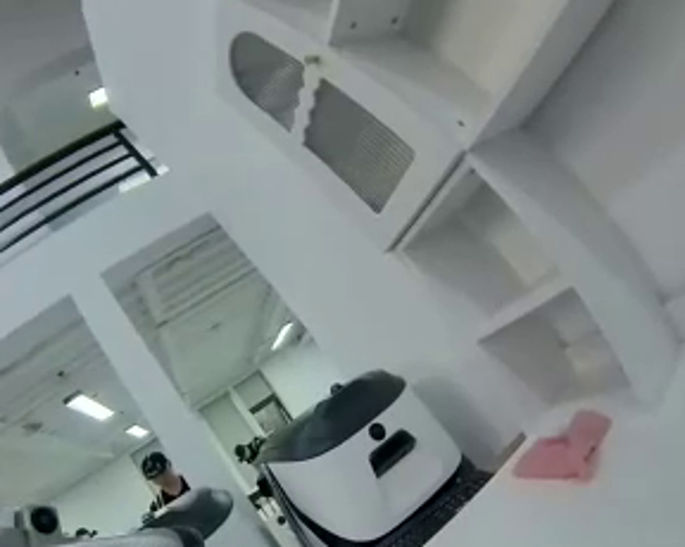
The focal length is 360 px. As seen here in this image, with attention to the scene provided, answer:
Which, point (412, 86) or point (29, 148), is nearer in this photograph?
point (412, 86)

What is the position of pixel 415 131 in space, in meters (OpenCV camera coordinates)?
(0.131, -0.242, 0.670)

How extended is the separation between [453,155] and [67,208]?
2.61 meters

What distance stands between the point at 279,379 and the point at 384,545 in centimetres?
347.0

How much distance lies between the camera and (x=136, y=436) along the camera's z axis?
3.45 m

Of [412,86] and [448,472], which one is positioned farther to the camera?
[448,472]

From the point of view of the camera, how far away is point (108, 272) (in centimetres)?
180.2

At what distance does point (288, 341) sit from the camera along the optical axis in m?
4.30

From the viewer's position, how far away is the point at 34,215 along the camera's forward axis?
2.05 metres

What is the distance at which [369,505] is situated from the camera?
0.90m

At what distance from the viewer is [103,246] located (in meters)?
1.84

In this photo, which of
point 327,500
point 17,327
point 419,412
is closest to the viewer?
point 327,500

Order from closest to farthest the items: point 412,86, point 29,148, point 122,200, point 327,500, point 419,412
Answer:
1. point 412,86
2. point 327,500
3. point 419,412
4. point 122,200
5. point 29,148

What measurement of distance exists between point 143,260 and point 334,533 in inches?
71.97

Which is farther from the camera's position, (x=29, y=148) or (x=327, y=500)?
(x=29, y=148)

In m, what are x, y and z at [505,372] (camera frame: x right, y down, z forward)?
(0.363, 0.193, 0.803)

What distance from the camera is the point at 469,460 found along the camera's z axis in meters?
1.12

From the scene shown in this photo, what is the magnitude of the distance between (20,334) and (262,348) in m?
2.90

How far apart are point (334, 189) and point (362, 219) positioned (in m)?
0.10

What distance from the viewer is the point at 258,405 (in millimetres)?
3910

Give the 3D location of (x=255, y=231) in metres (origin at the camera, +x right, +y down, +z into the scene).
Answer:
(-0.411, -0.214, 1.795)

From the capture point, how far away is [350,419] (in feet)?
3.33

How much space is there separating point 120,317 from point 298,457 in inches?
51.54
